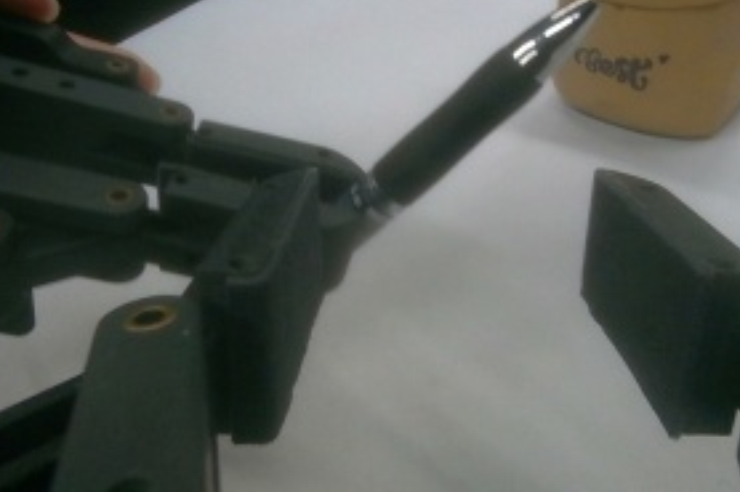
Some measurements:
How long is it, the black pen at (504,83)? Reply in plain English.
The longest side of the black pen at (504,83) is approximately 59 mm.
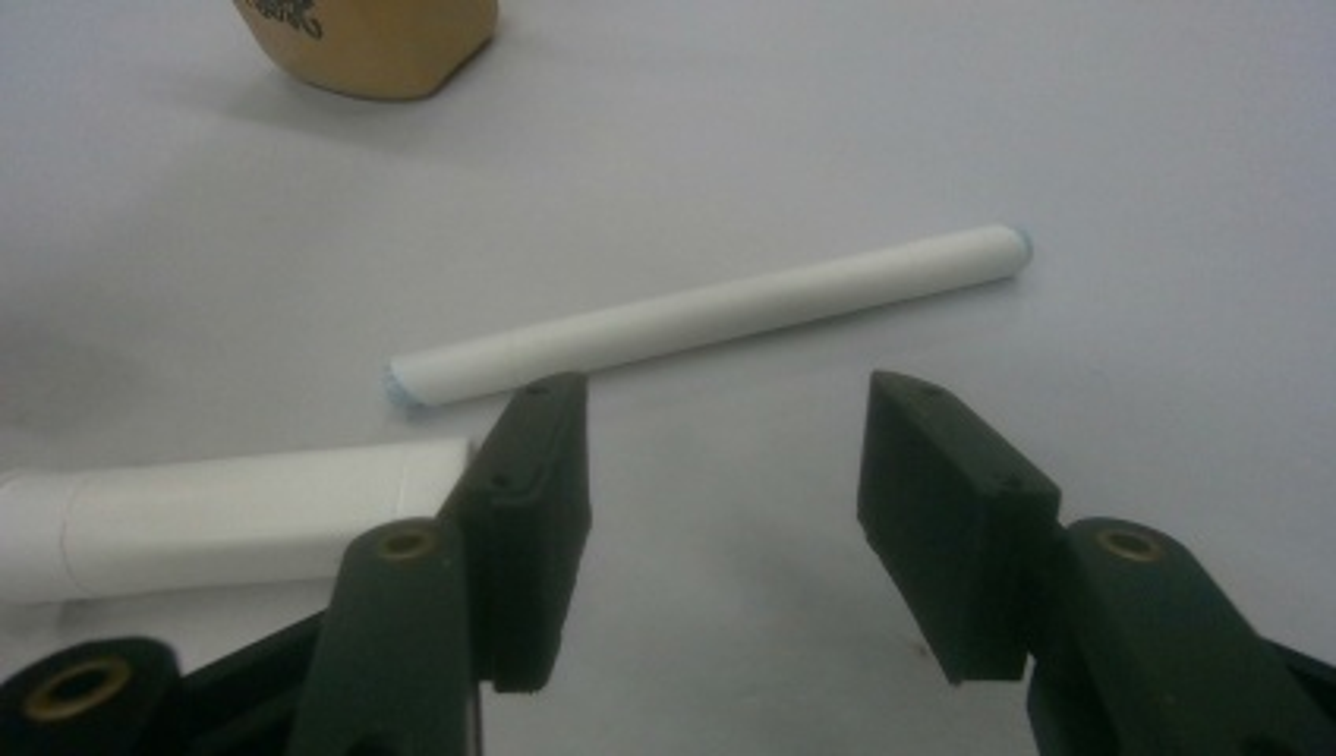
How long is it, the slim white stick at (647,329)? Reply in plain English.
The longest side of the slim white stick at (647,329) is approximately 143 mm.
